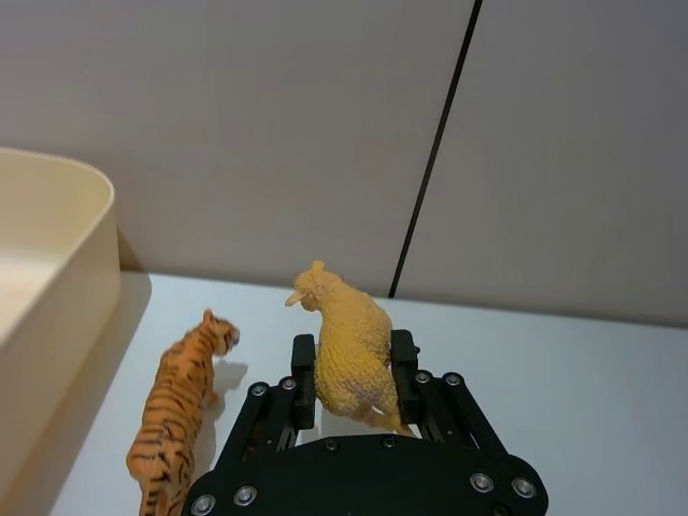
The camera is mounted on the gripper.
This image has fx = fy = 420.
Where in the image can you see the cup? This photo doesn't show any cup.
Where in the image do you see the yellow woolly animal, and how far from the camera (in cm)? [344, 312], 17.1 centimeters
